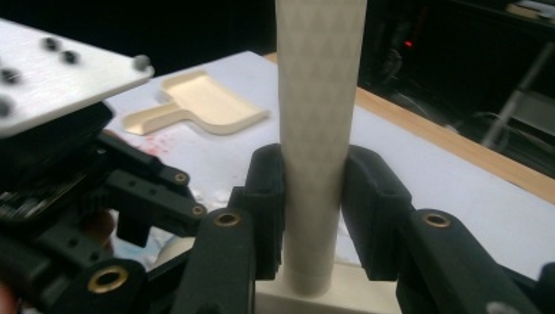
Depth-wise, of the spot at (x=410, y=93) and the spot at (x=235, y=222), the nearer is the spot at (x=235, y=222).
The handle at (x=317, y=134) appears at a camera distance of 8.7cm.
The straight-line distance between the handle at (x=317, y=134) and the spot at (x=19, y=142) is 10.9cm.
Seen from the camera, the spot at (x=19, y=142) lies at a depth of 11.5cm.
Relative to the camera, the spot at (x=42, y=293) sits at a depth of 11.9cm.
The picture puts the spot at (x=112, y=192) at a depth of 15.3cm.
